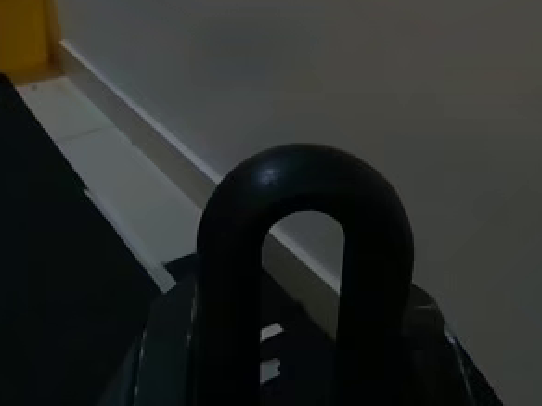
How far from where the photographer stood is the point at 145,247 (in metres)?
1.249

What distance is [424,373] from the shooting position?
8.1cm

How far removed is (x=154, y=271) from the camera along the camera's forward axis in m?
1.198

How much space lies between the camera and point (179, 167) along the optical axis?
54.35 inches

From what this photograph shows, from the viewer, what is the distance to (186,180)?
53.69 inches

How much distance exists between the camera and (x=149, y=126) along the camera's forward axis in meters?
1.453
